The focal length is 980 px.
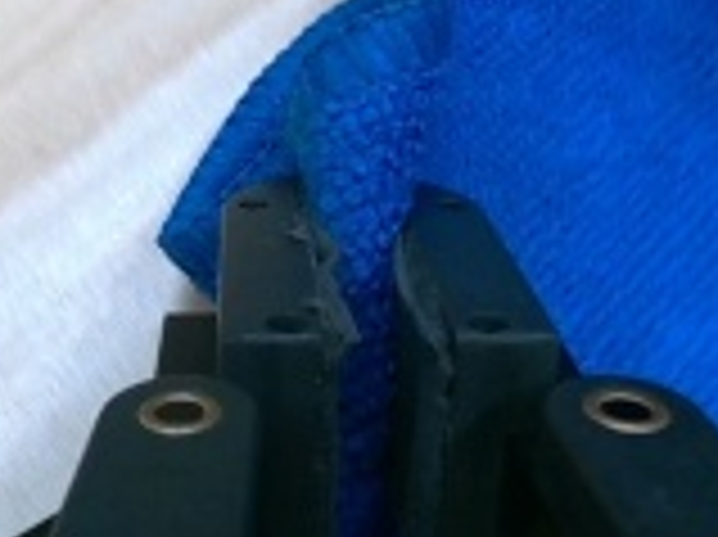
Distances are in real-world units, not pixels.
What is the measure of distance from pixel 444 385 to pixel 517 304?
10 mm

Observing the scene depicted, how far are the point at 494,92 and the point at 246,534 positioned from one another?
76 millimetres

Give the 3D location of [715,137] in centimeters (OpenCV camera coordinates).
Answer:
(4.3, -1.6, 12.3)

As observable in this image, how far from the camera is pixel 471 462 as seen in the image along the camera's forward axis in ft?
0.259

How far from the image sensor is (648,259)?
0.373 feet

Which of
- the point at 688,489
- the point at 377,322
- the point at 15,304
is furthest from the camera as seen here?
the point at 15,304

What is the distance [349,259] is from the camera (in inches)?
3.63

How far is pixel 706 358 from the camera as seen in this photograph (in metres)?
0.109

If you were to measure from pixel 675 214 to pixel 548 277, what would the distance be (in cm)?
1.8

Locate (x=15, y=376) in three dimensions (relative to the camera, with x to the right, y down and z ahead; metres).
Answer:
(-0.042, 0.013, 0.115)

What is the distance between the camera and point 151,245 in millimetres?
123

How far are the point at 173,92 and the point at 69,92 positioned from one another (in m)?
0.014

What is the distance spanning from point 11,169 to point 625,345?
80 millimetres

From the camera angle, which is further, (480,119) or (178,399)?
(480,119)

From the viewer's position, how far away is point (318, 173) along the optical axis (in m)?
0.098

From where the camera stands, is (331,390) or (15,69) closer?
(331,390)

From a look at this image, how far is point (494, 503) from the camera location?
8.0cm

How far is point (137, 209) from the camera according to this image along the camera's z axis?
0.411ft

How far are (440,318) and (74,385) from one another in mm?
53

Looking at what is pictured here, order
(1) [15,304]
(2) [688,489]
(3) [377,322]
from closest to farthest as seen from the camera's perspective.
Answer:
1. (2) [688,489]
2. (3) [377,322]
3. (1) [15,304]

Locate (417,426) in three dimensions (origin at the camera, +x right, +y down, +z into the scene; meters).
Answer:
(0.005, 0.013, 0.083)

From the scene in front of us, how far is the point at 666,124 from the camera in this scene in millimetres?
124

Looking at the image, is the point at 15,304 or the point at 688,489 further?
the point at 15,304
